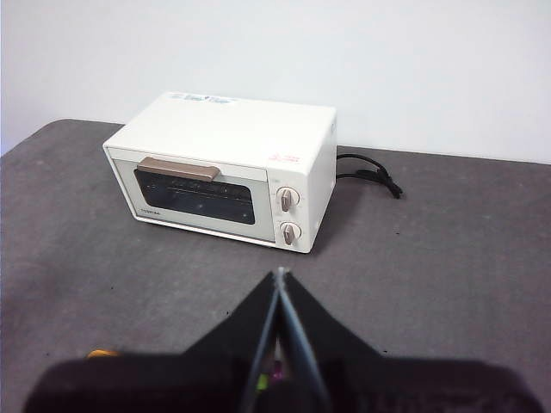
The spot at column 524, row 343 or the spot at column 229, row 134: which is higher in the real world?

the spot at column 229, row 134

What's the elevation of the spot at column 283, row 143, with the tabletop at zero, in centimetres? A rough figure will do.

20cm

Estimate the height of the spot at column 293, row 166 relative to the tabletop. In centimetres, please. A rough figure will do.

20cm

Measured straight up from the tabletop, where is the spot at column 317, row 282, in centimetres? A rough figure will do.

0cm

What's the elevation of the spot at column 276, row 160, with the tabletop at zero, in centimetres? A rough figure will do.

20cm

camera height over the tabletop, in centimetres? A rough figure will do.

54cm

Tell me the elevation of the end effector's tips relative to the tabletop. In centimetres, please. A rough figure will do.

43cm

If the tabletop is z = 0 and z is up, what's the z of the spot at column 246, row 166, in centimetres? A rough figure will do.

20cm

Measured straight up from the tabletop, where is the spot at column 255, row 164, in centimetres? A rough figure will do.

20cm

